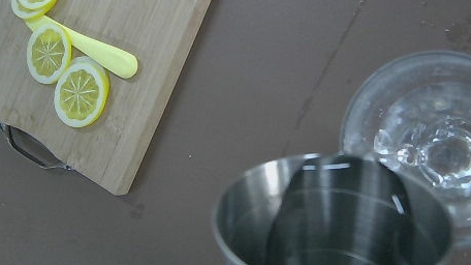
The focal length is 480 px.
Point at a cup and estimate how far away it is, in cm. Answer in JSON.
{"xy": [335, 244], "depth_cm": 19.9}
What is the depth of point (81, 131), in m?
0.434
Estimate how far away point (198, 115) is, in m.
0.413
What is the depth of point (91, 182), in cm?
44.4
